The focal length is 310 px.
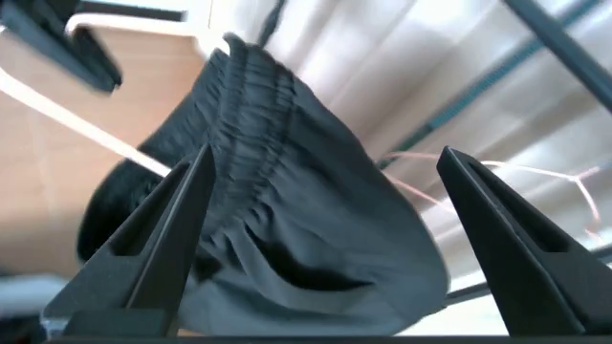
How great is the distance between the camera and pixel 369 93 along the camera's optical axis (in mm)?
875

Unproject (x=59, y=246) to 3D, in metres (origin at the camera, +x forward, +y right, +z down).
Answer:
(0.934, -0.749, 0.225)

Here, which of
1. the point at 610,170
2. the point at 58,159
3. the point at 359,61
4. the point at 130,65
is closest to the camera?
the point at 610,170

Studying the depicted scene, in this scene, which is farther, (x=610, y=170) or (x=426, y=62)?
(x=426, y=62)

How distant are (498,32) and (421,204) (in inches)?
17.31

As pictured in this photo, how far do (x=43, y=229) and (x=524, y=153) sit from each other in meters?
1.30

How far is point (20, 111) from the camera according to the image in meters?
1.06

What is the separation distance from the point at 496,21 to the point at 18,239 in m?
1.35

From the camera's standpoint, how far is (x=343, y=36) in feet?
2.92

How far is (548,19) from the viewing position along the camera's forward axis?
15.53 inches

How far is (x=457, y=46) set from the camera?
664mm

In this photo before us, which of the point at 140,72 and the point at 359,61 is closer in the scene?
the point at 359,61

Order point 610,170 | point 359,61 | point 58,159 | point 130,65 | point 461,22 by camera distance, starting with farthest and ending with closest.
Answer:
point 130,65, point 58,159, point 359,61, point 461,22, point 610,170

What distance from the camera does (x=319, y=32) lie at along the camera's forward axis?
95.6 cm

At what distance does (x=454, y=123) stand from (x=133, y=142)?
1.13m

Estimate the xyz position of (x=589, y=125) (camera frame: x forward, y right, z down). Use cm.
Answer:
(52.7, 49.3, -8.1)

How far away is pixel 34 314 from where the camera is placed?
0.68m

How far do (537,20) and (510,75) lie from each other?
0.22m

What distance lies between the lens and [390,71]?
807 millimetres

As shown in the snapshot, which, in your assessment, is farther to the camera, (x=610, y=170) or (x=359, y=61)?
(x=359, y=61)

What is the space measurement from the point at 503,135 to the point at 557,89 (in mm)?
124

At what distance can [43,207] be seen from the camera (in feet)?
3.15

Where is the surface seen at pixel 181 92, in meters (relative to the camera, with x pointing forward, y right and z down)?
(1.425, -0.570, -0.373)
